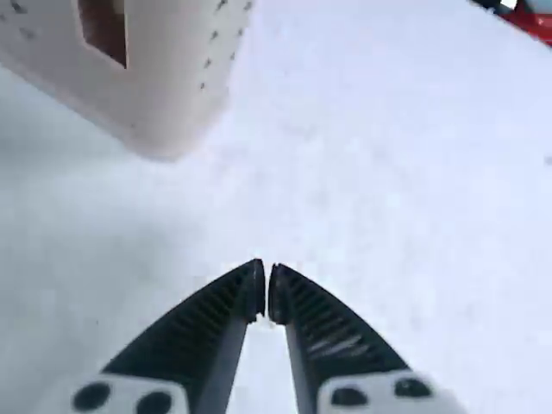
The camera sees the point at <40, 274> at a depth of 17.3 cm.
Seen from the camera, the point at <186, 145> lies at a depth of 21.7 cm.
In this image, the depth of the point at <166, 181> is roughly 21.1 cm.
From where the picture was taken, the point at <501, 122> is about 32.7 cm away.
